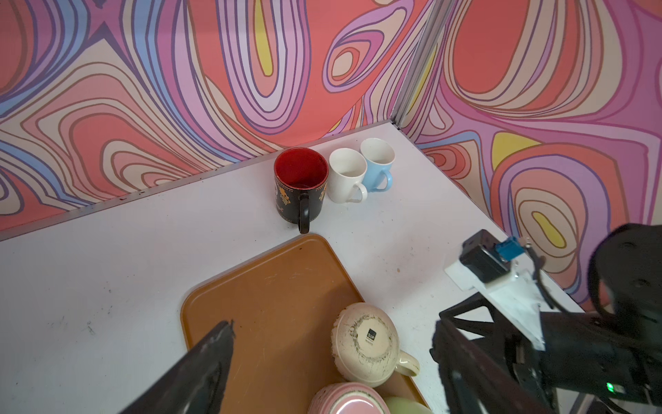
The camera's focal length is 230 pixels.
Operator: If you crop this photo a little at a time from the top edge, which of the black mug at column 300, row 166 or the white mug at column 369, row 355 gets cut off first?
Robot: The black mug
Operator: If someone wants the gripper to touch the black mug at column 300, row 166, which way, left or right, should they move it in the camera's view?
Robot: Left
